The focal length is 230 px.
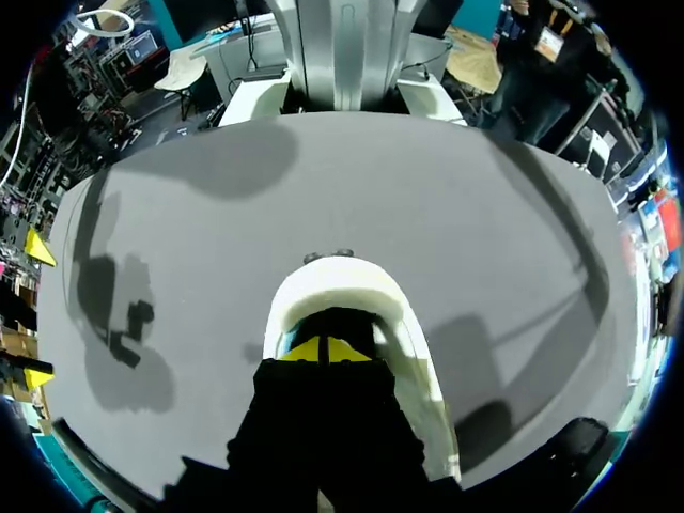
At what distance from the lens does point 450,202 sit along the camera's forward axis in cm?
22.3

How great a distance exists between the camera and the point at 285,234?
212mm

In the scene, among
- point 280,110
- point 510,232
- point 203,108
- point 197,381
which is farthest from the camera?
point 203,108

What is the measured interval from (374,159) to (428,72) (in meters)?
0.853

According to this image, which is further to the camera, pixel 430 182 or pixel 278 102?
pixel 278 102

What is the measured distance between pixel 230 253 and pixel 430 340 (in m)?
0.204

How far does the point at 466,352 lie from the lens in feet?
0.565

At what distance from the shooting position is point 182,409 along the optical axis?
0.152 m

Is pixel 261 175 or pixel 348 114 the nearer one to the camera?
pixel 261 175

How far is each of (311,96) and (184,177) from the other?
20.04 inches

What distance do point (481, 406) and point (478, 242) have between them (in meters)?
0.175

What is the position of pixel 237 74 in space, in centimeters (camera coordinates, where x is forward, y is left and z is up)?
(67.7, 41.5, 78.5)

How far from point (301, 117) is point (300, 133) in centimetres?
3.8

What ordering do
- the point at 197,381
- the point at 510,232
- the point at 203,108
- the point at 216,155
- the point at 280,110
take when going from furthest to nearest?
the point at 203,108 → the point at 280,110 → the point at 216,155 → the point at 510,232 → the point at 197,381

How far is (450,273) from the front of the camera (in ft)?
0.647

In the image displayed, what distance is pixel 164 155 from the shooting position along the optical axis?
26.2cm

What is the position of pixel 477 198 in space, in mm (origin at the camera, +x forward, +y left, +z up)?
(225, -172, 69)

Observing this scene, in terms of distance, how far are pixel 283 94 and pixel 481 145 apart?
66.3cm

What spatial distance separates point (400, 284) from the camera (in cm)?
19.5

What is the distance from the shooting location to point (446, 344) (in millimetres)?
176

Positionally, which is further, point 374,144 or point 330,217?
point 374,144

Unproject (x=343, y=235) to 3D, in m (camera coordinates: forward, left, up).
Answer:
(0.211, -0.009, 0.019)

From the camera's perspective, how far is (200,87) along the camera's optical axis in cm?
133.3
